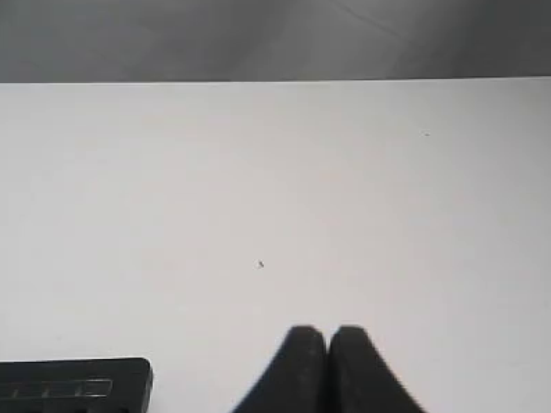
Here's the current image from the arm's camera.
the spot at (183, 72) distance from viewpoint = 92.6 cm
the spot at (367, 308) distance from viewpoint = 40.2 cm
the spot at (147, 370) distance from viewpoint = 33.4 cm
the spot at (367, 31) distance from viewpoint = 89.7 cm
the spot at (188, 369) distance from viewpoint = 36.5 cm
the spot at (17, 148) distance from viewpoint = 57.9 cm
